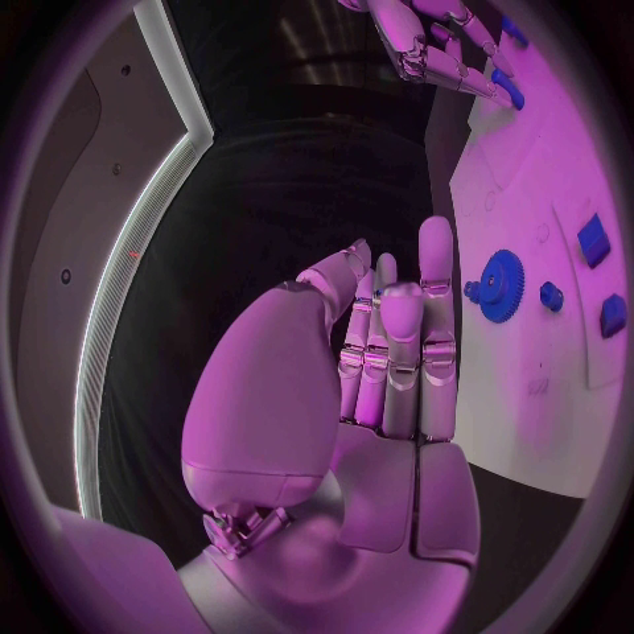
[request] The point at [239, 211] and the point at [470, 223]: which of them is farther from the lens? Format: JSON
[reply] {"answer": "point at [239, 211]"}
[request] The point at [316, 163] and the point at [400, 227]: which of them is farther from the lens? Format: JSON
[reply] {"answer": "point at [316, 163]"}
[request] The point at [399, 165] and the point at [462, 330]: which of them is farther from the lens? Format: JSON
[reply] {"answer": "point at [399, 165]"}
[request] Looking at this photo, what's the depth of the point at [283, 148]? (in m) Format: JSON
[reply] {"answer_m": 0.844}
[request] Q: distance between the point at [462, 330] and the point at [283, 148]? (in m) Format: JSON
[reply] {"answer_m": 1.098}
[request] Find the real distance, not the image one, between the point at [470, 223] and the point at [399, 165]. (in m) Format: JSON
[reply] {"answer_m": 0.739}
